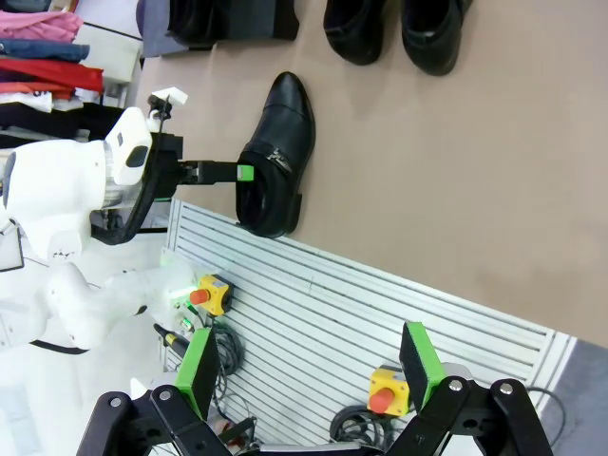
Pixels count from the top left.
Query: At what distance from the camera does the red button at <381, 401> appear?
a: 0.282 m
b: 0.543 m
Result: b: 0.543 m
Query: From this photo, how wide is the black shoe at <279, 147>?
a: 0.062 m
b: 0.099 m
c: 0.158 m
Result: b: 0.099 m
